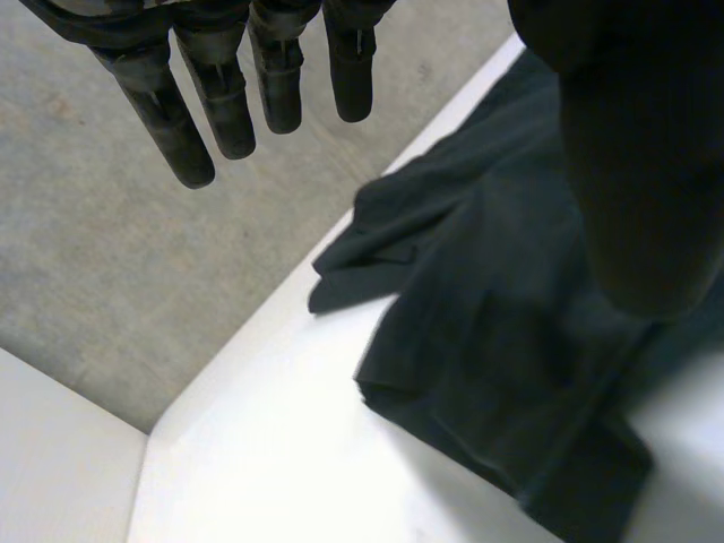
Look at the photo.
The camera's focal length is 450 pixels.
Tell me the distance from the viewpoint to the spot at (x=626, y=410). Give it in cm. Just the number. 20.1
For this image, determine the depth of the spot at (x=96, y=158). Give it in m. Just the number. 0.641
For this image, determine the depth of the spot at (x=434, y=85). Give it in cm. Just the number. 79.0
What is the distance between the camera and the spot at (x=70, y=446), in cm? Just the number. 57.3
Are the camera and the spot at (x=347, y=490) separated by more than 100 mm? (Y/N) Y
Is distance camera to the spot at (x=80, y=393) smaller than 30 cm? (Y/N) N
